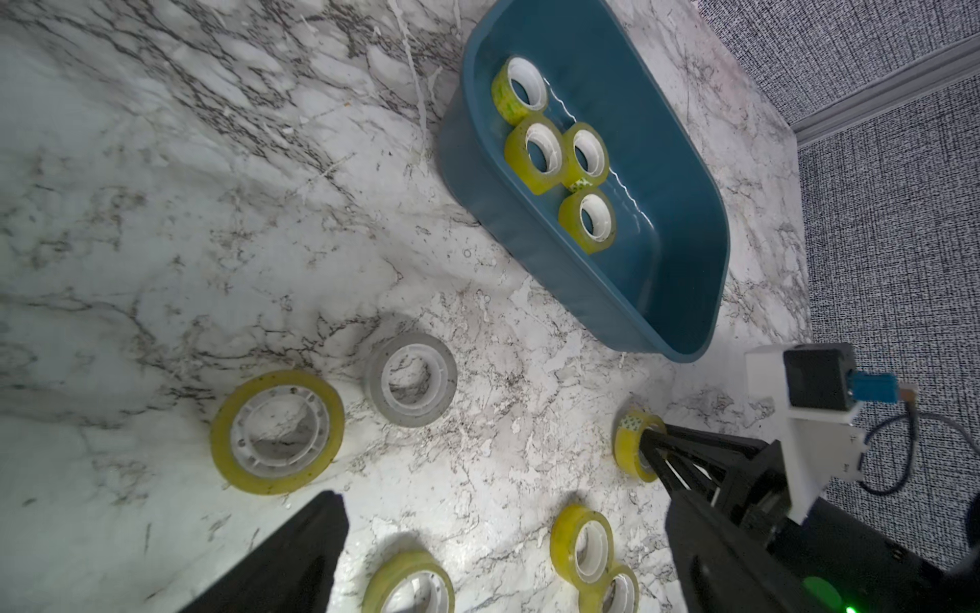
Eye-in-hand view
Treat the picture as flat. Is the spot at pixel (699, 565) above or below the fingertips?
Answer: below
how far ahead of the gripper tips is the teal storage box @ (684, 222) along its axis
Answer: 237 millimeters
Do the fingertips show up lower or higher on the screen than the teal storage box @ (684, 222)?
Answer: lower
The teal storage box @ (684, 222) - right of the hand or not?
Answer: yes
